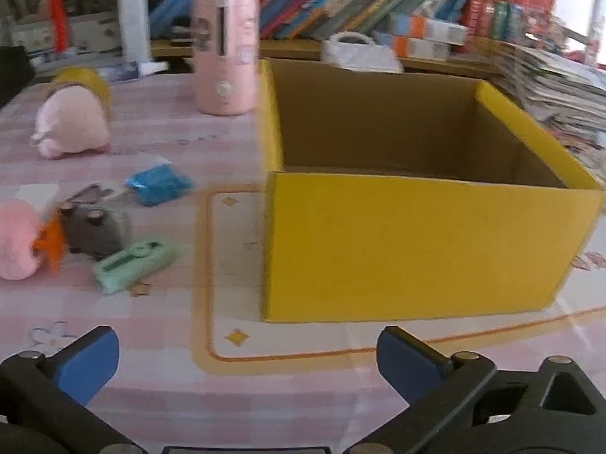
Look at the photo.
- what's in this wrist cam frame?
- An open yellow box sits on a pink checked tablecloth with small toys and objects to its left, books and papers behind, and dark gripper parts with blue pads along the bottom edge.
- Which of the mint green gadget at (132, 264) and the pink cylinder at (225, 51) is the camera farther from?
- the pink cylinder
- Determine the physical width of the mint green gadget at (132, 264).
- about 2.8 cm
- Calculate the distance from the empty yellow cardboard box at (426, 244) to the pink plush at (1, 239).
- about 29.5 cm
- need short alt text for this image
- Gripper view of a cluttered table with an open yellow box and assorted small items.
